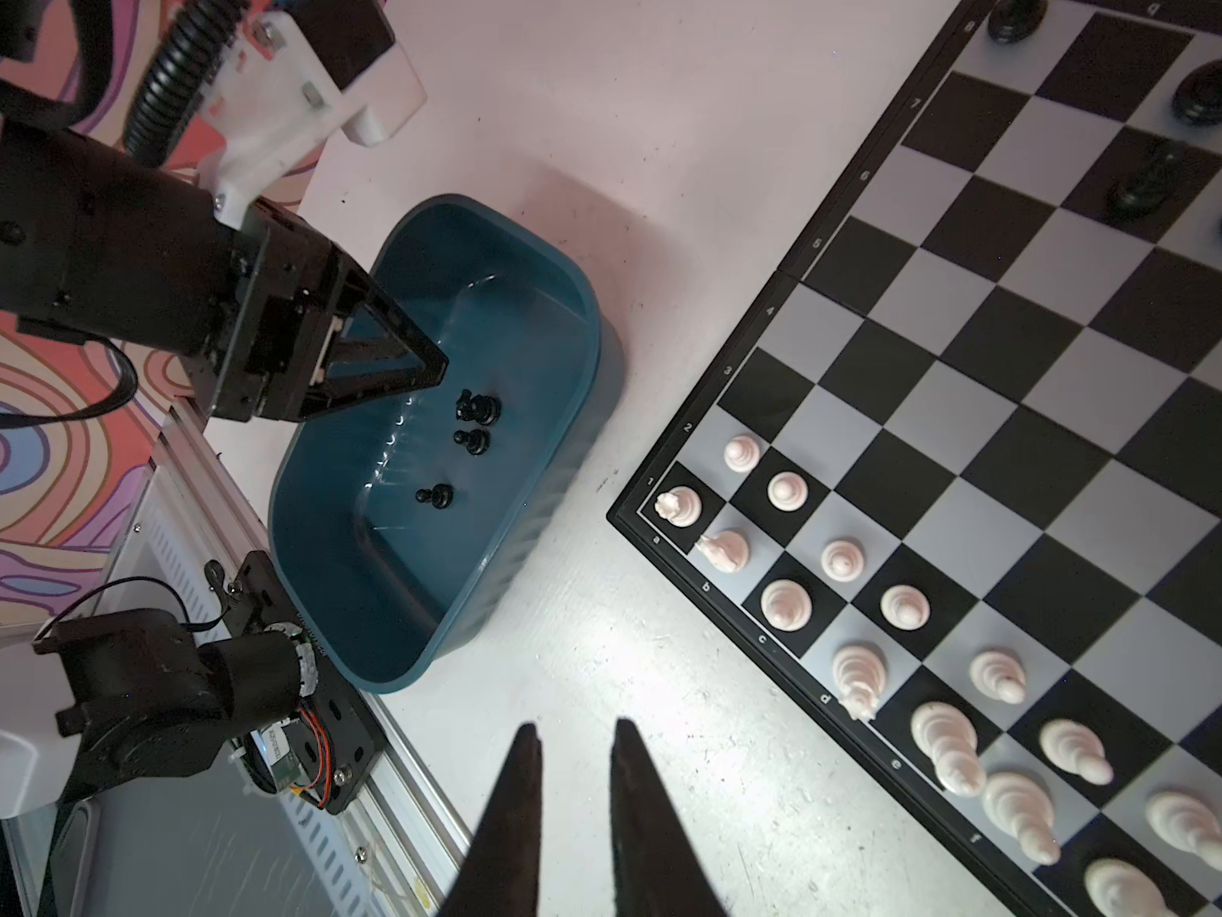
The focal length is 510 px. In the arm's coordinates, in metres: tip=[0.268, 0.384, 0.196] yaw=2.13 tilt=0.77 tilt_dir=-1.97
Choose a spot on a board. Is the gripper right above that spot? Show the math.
Board: at (1032, 380)
Spot straight below the gripper: (737, 619)
Offset right in the image: about 0.114 m
Offset up in the image: about 0.092 m
Image right, in the arm's axes = (cos(yaw), sin(yaw)) = (cos(2.13), sin(2.13)) = (-0.531, 0.848)
Image up, in the arm's axes = (-sin(yaw), cos(yaw)) = (-0.848, -0.531)
Move = offset right * image right + offset up * image up = 0.114 * (-0.531, 0.848) + 0.092 * (-0.848, -0.531) = (-0.139, 0.048) m
Target = tip + move = (0.268, 0.384) + (-0.139, 0.048) = (0.129, 0.432) m
Length of the move = sqrt((-0.139)^2 + 0.048^2) = 0.147 m
Lined up (within 0.02 m)? 0.147 >= 0.02, so no
